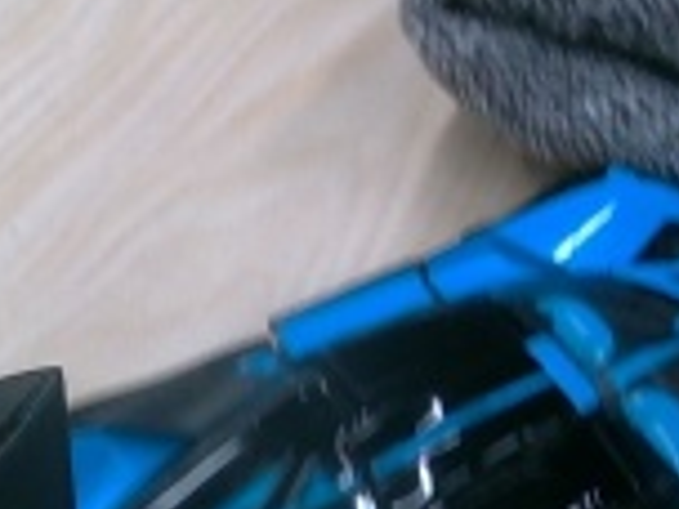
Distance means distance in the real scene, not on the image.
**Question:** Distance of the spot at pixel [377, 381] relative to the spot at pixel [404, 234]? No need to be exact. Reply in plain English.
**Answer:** I get 6 cm.

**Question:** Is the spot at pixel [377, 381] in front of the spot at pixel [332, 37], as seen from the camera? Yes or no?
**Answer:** Yes.

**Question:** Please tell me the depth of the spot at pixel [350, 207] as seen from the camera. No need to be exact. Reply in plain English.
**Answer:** It's 19 cm away.

